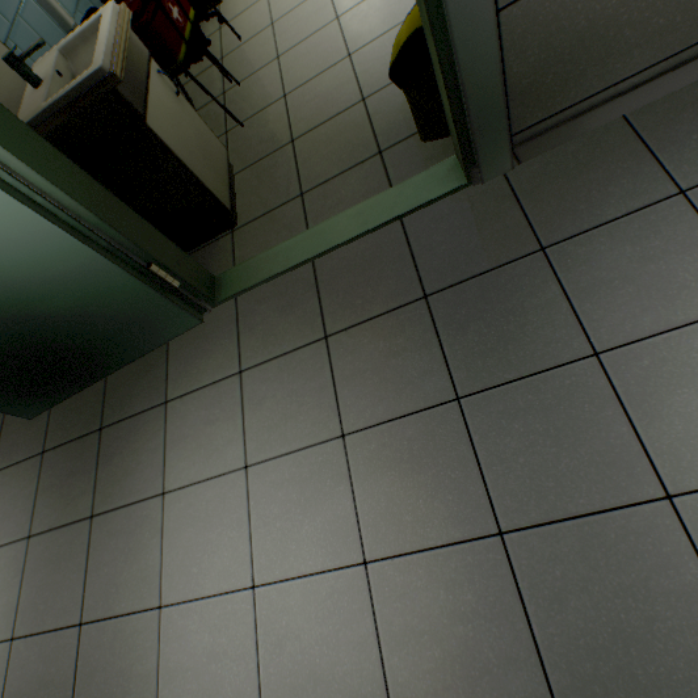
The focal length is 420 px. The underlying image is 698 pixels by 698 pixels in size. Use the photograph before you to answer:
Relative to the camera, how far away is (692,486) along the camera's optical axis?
1.21 m

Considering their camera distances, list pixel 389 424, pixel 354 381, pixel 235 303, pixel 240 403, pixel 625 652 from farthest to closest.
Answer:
pixel 235 303 → pixel 240 403 → pixel 354 381 → pixel 389 424 → pixel 625 652

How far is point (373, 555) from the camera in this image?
1502 millimetres

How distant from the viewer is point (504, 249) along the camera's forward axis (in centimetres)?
180

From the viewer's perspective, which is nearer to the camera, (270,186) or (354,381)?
(354,381)

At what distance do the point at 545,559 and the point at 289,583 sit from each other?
0.94 metres

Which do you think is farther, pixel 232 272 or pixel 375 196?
pixel 232 272

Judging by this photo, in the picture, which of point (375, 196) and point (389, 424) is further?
point (375, 196)

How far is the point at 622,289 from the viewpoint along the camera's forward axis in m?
1.53

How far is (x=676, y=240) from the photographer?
1.52 m

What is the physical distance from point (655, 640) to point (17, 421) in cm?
356

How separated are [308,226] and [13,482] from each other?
2.42 meters

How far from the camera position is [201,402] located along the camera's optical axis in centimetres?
219

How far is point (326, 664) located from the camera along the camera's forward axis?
4.64 ft

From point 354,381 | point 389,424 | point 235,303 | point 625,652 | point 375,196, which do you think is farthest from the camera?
point 235,303

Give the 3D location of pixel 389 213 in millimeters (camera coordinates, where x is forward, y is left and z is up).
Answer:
(2131, -199, 666)

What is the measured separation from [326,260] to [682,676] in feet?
6.66

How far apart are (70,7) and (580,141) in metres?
3.23

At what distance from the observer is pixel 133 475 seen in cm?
218

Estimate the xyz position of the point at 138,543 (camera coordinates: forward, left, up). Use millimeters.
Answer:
(1980, 1019, -947)

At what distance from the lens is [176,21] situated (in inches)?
107

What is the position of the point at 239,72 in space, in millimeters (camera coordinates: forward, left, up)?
(3458, 859, 2154)

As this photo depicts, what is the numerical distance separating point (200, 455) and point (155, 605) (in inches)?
26.4
